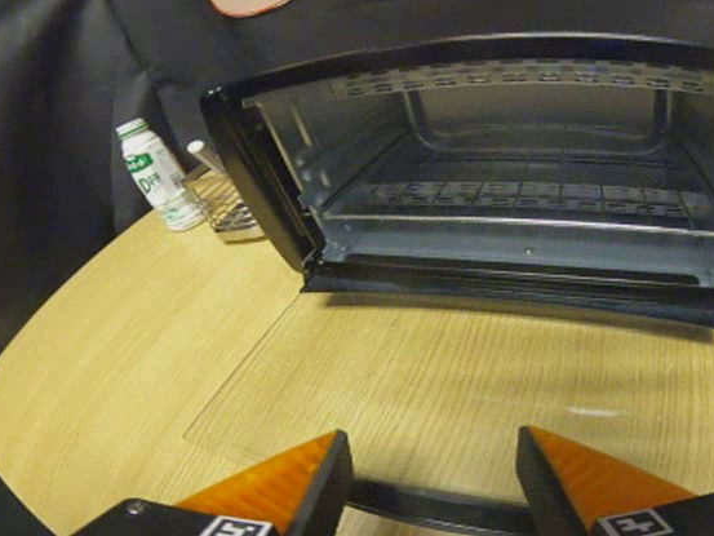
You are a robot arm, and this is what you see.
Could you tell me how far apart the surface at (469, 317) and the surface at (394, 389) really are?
Around 6.9 cm, point to point.
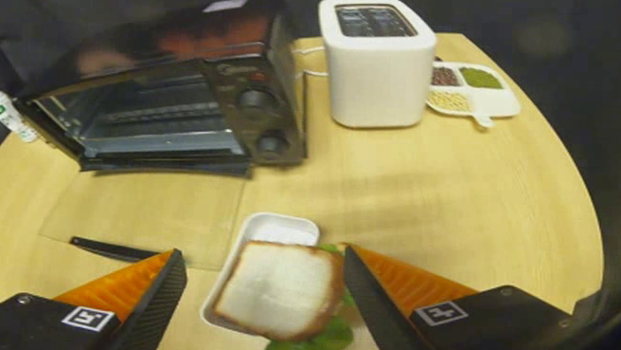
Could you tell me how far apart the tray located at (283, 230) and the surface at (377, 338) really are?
Around 19.9 cm, point to point.
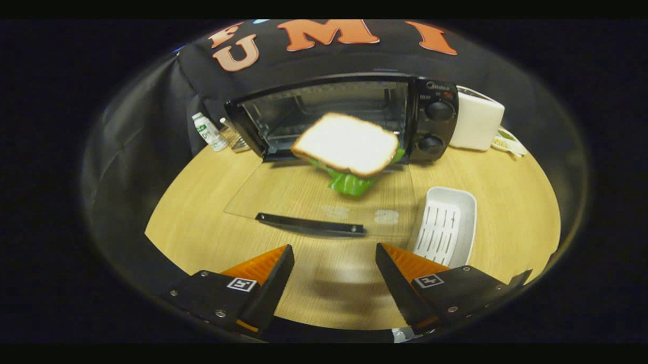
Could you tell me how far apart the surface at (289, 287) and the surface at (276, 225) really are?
Around 10.7 cm, point to point.
